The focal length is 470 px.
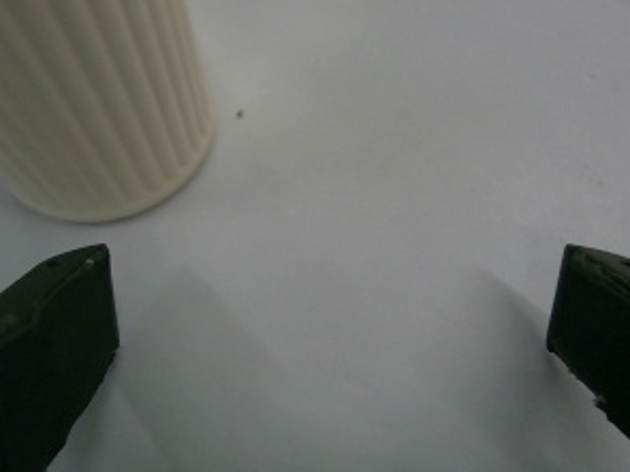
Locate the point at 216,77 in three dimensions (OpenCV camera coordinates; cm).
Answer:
(-2.8, -4.5, 13.2)

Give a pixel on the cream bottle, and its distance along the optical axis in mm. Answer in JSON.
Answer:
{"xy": [52, 84], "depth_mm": 76}

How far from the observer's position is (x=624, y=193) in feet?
0.399

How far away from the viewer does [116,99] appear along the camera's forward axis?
0.085 meters

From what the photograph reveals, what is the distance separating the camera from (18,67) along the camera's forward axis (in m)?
0.071

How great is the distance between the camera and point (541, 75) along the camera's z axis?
0.452 feet

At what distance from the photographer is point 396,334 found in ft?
0.336

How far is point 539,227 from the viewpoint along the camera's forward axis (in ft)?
0.381

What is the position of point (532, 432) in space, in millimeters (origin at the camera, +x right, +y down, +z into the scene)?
(44, 40, 95)

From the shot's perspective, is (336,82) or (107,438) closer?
(107,438)

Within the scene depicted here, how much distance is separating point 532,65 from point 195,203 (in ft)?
0.348

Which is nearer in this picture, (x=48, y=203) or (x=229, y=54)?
(x=48, y=203)

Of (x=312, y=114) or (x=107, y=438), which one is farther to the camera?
(x=312, y=114)

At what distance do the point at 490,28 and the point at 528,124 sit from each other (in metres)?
0.037

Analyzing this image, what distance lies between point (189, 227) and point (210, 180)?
0.014 m

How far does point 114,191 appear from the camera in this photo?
0.334 ft

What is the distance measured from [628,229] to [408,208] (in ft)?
0.176

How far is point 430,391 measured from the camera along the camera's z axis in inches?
3.84
